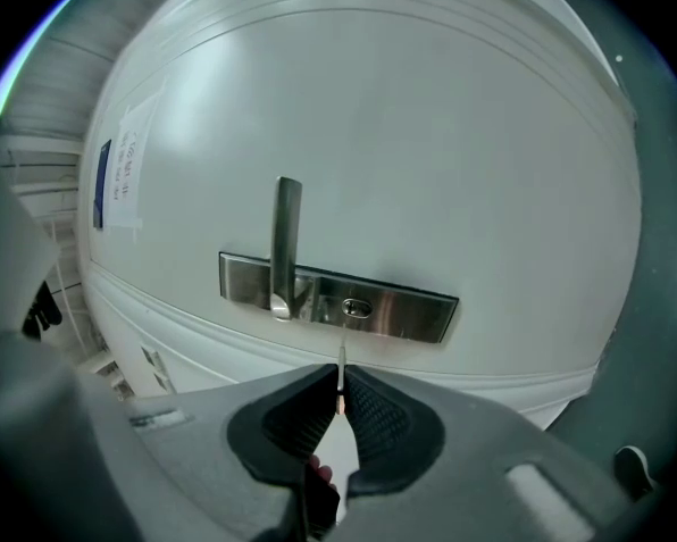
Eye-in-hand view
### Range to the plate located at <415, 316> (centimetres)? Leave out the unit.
18.9

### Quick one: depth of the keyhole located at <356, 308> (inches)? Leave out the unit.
7.7

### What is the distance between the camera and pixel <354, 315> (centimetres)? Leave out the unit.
19.7

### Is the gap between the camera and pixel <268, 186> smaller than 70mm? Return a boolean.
False

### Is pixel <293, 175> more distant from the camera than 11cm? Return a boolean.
True

